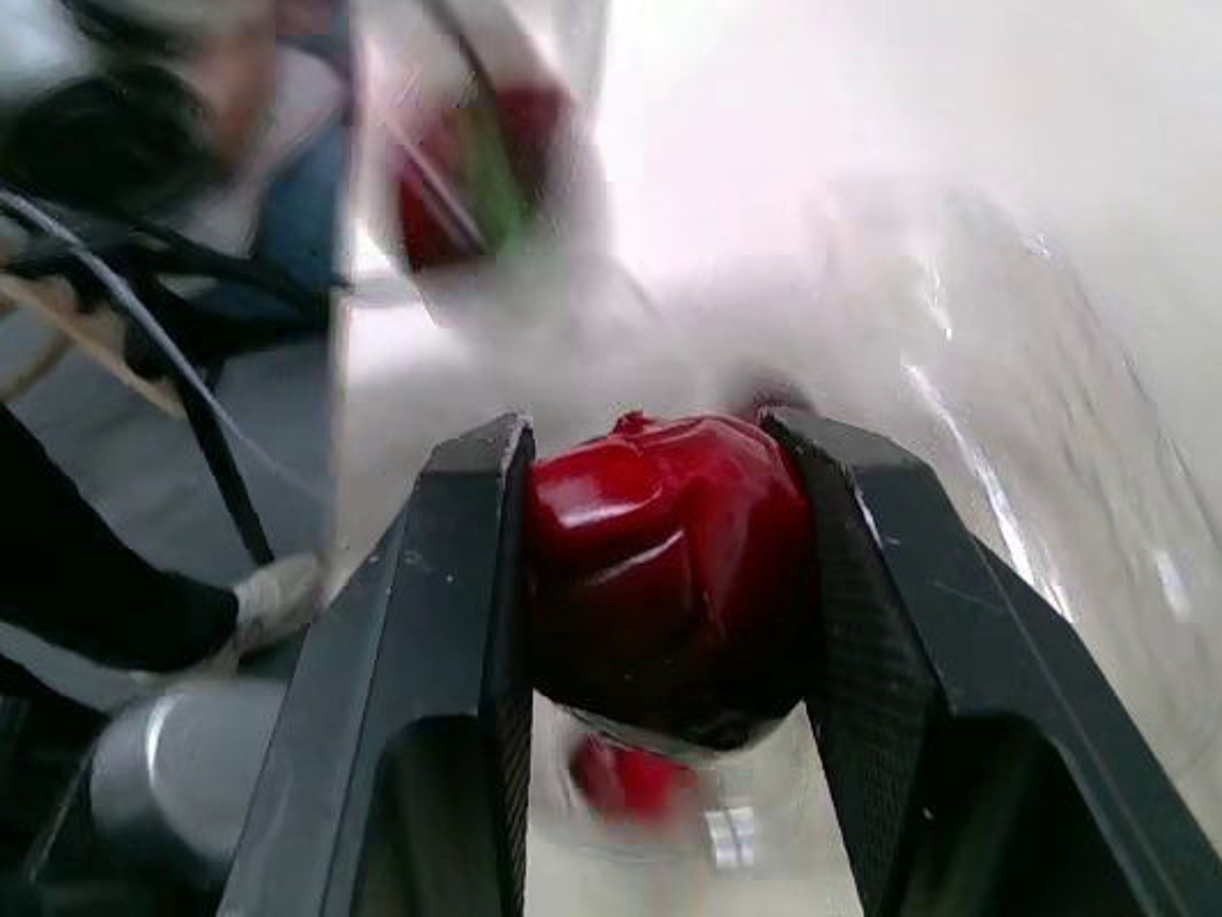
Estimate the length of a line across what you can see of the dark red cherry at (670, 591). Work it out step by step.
Physical size ≈ 2.8 cm
Opposite edges: (670, 421), (670, 741)
Size in pixels = 741 - 421 = 320 px
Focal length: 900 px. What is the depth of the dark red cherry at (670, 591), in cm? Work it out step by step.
Depth = focal length * physical size / size in pixels = 900 * 2.8 / 320 = 7.9 cm
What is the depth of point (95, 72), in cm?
27.9
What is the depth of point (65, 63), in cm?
27.4
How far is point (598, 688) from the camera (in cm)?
7.9
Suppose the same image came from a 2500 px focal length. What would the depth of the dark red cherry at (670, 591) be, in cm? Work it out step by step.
Depth = focal length * physical size / size in pixels = 2500 * 2.8 / 320 = 21.9 cm
